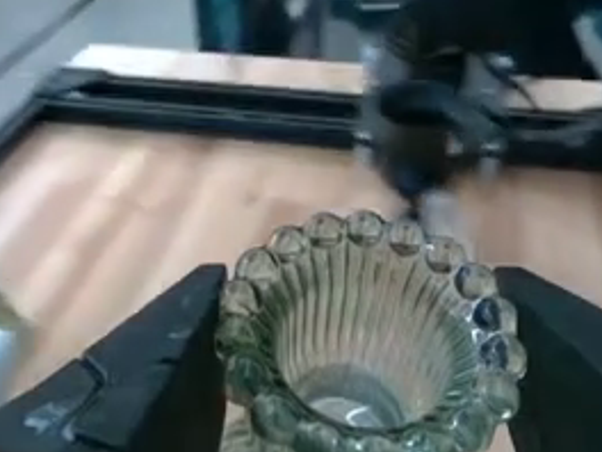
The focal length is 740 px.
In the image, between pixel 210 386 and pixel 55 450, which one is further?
pixel 210 386

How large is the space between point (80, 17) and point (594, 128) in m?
3.047

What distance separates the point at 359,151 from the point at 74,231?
25.2 centimetres

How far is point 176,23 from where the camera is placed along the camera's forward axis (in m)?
3.164

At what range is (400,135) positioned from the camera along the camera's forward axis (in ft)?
1.890

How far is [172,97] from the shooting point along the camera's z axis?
722mm

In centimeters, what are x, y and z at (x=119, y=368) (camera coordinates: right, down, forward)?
(-1.8, 1.4, 7.4)

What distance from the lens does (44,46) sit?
3.029 meters

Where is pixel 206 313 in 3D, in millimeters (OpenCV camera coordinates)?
(-11, 10, 89)

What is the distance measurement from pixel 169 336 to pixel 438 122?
0.531 metres

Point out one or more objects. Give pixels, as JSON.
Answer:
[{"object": "pale-green ribbed glass holder", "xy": [354, 368]}]

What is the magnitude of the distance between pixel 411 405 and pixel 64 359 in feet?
1.279

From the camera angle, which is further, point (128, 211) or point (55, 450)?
point (128, 211)

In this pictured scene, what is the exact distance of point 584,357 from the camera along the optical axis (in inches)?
3.06

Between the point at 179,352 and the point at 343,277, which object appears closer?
the point at 179,352

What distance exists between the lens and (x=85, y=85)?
0.739 m

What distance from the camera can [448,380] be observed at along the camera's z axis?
0.102 metres

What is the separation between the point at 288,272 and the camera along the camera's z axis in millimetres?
105
